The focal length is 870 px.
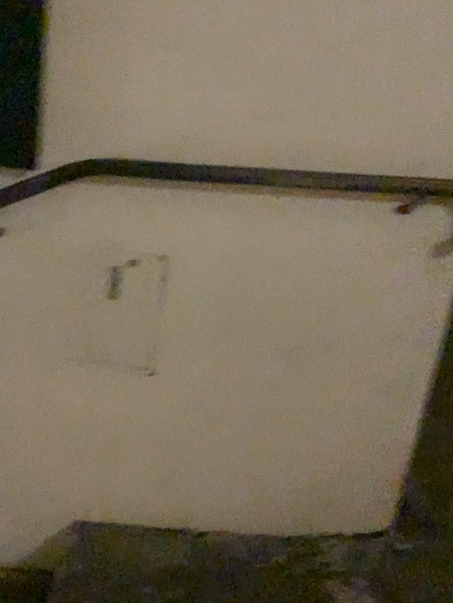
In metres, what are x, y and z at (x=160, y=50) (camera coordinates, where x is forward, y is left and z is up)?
(1.60, 0.12, 0.47)

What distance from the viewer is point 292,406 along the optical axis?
1.92 meters

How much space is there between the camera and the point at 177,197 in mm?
1721

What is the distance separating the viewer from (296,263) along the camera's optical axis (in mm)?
1778

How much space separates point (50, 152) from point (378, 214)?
0.65 m

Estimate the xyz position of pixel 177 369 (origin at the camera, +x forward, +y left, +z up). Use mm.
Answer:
(1880, 106, -148)

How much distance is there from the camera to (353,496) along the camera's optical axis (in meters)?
2.02

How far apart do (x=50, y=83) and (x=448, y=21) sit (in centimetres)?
73

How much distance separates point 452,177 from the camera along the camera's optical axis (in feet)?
5.60

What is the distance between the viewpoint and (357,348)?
1.86 m

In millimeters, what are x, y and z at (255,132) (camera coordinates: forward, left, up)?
(1672, -55, 326)

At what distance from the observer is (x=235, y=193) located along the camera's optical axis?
5.65ft

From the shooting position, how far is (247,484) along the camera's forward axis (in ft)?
6.54

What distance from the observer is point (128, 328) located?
1.84 metres
